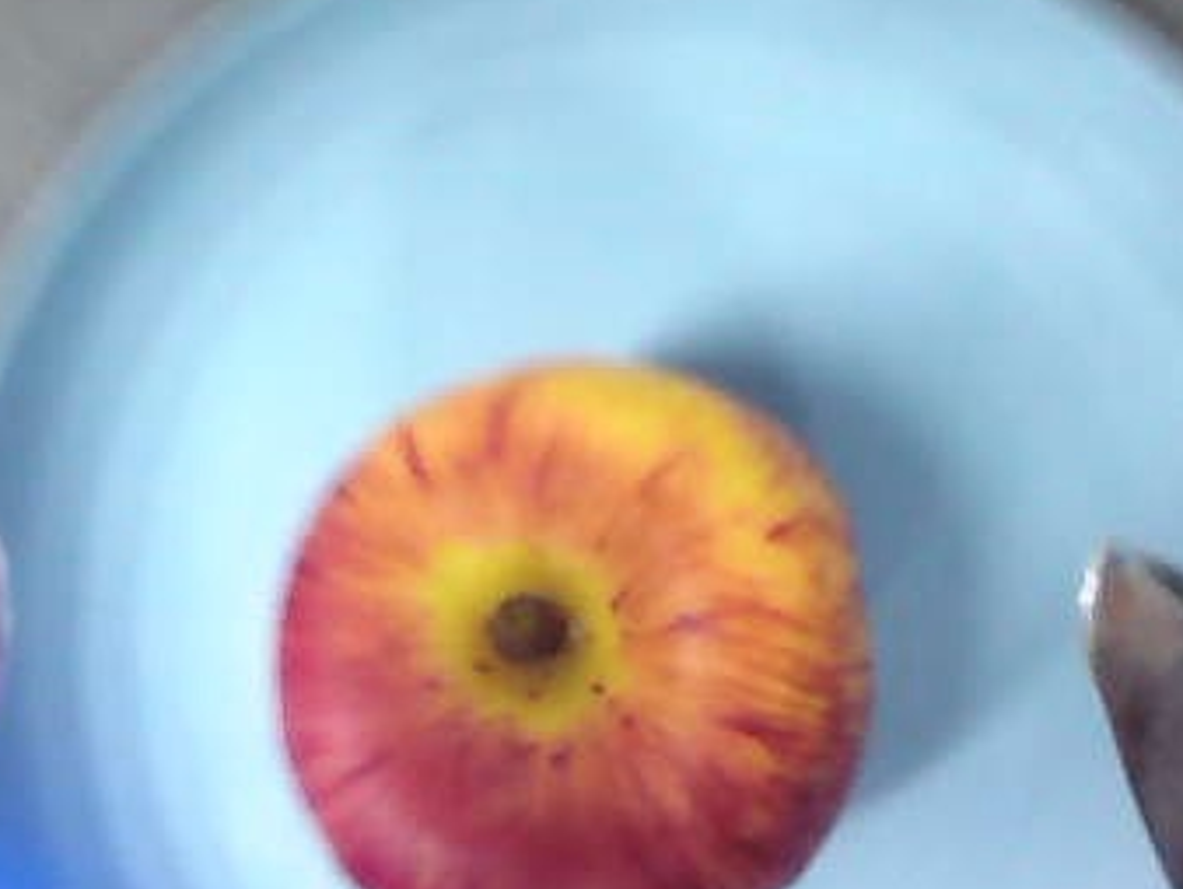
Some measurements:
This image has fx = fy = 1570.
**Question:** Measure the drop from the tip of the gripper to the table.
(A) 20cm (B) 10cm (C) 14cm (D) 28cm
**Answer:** B

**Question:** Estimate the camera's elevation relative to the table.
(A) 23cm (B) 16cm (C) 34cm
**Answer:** A

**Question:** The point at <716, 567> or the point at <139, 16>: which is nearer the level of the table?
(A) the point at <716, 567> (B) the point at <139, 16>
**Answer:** B

